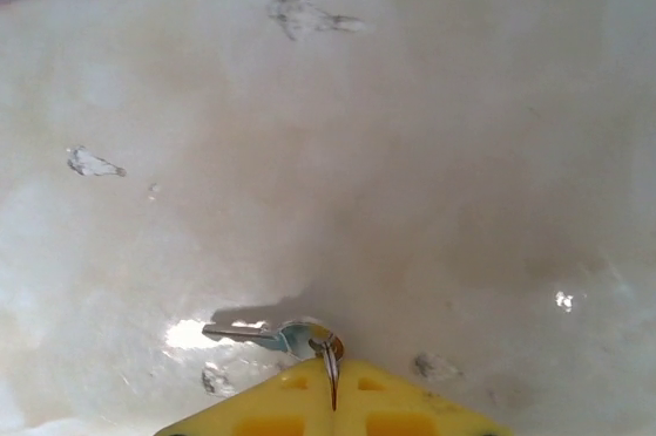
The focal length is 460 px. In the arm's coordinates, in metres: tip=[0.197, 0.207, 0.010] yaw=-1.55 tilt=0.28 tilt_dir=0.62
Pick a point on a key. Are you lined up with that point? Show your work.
Key: at (251, 333)
Going straight down, the gripper lands at: (339, 374)
Gap right in the image ≈ -0.019 m
Gap up in the image ≈ 0.008 m
Image right, in the arm's axes = (cos(yaw), sin(yaw)) = (cos(-1.55), sin(-1.55)) = (0.021, -1.000)
Image up, in the arm's axes = (-sin(yaw), cos(yaw)) = (1.000, 0.021)
Move = gap right * image right + gap up * image up = -0.019 * (0.021, -1.000) + 0.008 * (1.000, 0.021) = (0.008, 0.019) m
Goal = tip + move = (0.197, 0.207) + (0.008, 0.019) = (0.205, 0.226) m
Distance to move = sqrt(0.008^2 + 0.019^2) = 0.021 m
Lined up (within 0.02 m)? 0.021 >= 0.02, so no
